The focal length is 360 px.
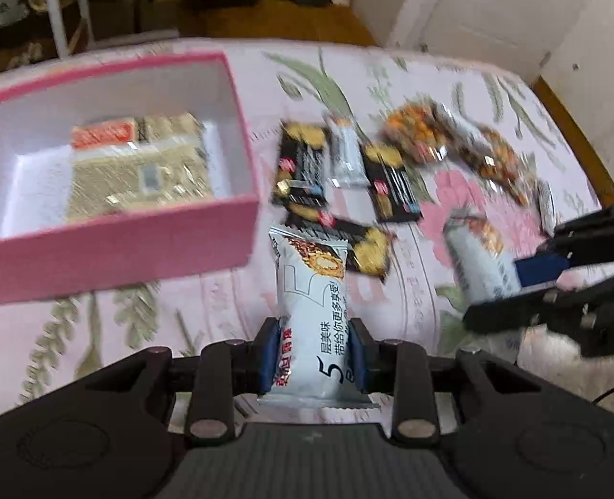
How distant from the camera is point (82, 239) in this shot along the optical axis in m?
0.22

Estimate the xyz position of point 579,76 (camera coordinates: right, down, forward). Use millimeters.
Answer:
(1425, -898, 1273)

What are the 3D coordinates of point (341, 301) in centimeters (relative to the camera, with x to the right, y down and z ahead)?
(1.5, 2.3, 15.3)

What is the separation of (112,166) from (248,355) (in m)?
0.29

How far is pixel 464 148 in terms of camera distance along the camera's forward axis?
1.476ft

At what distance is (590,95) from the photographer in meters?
1.25

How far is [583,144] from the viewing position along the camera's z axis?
136.4 cm

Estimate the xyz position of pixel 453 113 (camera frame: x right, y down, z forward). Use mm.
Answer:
(192, -178, 414)

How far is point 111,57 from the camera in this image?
1.457 feet

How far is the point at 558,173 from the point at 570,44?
5.016ft

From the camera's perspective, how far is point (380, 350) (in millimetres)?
113

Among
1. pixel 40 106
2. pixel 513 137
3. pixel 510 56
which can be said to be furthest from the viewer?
pixel 510 56

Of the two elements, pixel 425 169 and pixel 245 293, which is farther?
pixel 425 169

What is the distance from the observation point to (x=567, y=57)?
1.29 meters

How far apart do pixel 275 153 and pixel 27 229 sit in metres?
0.30

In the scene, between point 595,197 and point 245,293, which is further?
point 595,197

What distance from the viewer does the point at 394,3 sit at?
3.956 ft

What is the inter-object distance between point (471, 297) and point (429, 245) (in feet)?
0.77

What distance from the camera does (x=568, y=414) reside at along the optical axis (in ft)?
0.17

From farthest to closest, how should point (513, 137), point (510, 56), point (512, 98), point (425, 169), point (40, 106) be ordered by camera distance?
1. point (510, 56)
2. point (512, 98)
3. point (513, 137)
4. point (425, 169)
5. point (40, 106)

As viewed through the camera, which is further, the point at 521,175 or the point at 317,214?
the point at 521,175

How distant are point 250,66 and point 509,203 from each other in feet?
1.42

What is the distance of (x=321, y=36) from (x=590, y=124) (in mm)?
1425
